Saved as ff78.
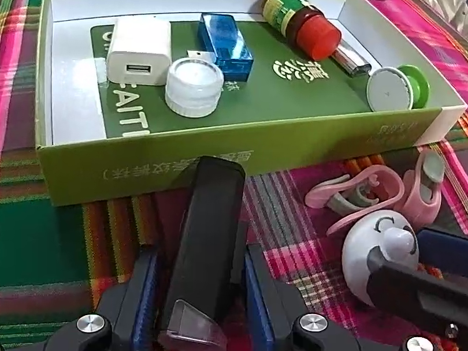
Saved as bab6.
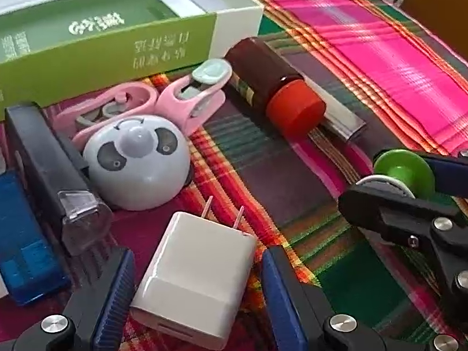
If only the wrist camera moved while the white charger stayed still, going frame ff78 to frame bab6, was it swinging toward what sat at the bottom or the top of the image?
the top
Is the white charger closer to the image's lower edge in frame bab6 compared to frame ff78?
yes
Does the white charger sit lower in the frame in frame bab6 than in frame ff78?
yes
